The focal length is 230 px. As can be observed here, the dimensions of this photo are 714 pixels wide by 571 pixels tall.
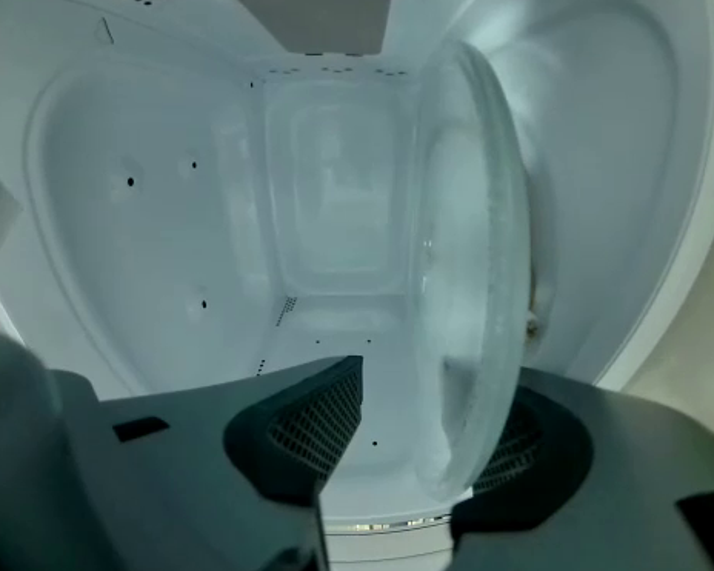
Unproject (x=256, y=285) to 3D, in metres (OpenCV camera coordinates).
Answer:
(-0.122, 0.002, 0.282)

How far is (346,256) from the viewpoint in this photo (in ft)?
1.026

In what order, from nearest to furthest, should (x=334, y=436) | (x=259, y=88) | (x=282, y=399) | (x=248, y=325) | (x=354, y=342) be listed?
(x=282, y=399) < (x=334, y=436) < (x=259, y=88) < (x=248, y=325) < (x=354, y=342)

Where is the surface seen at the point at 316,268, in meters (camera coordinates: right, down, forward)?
(-0.056, -0.023, 0.325)

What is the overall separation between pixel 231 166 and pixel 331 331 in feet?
0.750

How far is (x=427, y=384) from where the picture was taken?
222mm

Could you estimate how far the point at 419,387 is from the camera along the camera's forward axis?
233 millimetres

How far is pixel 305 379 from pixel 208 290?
167mm

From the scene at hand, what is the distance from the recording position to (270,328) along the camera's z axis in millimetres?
299

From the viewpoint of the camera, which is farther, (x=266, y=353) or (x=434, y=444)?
(x=266, y=353)

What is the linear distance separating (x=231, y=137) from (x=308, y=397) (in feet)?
0.749

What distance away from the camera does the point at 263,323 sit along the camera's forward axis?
0.293 meters

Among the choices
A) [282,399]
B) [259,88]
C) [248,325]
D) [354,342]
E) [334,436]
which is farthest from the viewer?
[354,342]

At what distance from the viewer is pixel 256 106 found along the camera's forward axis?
7.41 inches

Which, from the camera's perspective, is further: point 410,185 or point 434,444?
point 410,185

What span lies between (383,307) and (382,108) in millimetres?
254

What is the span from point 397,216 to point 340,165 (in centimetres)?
8.9

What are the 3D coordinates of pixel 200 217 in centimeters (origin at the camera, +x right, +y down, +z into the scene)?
(-13.4, -5.2, 18.0)

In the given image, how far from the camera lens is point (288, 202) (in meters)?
0.267

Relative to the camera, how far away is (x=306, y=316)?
33.3 centimetres

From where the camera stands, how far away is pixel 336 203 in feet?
0.874

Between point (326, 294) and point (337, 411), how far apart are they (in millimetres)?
264

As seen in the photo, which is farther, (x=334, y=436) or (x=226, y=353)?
(x=226, y=353)
